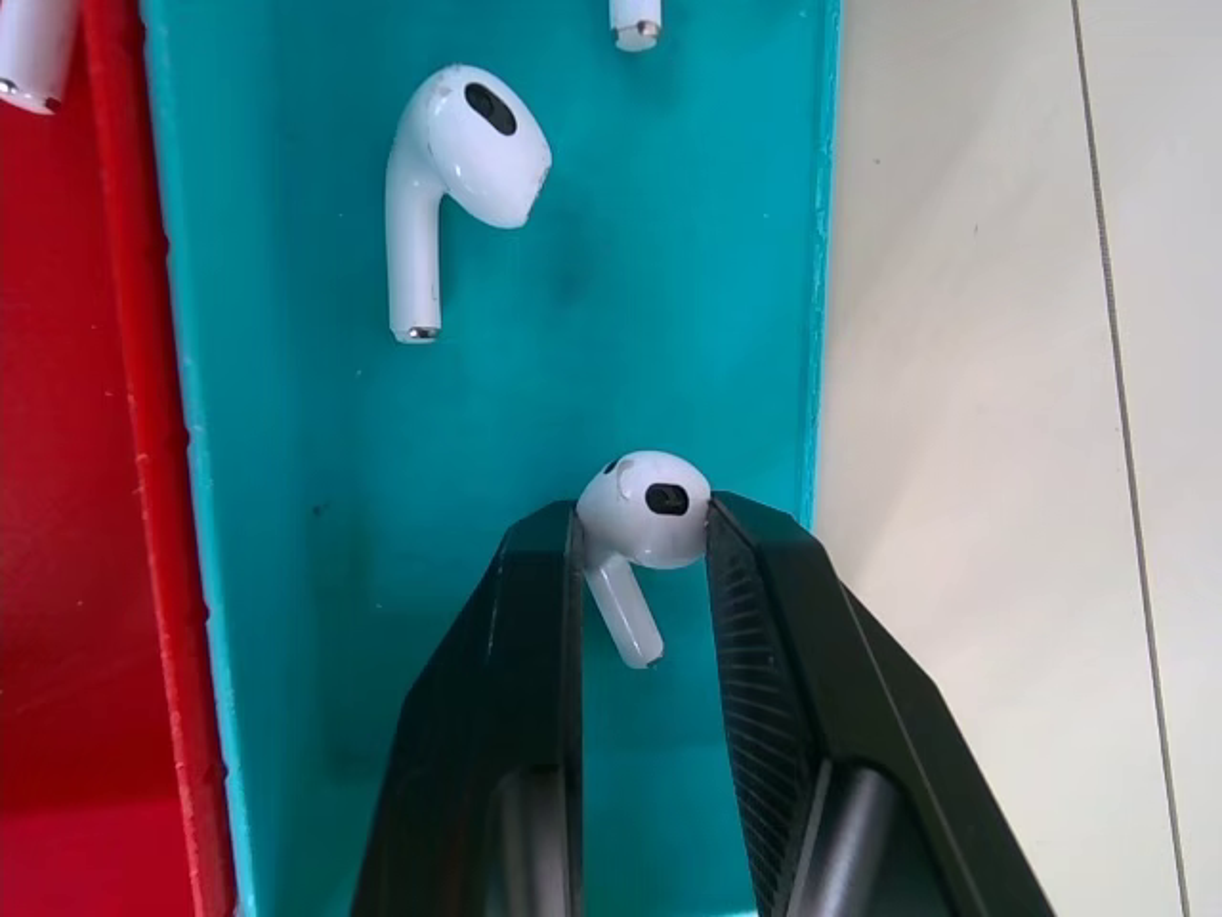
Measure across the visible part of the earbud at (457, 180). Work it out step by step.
True span ≈ 3.7 cm
Endpoints: (391, 324), (503, 83)
Apparent span = √((503 - 391)² + (324 - 83)²) = 266 px
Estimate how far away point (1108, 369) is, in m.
0.15
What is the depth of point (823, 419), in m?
0.14
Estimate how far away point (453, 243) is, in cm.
11.6
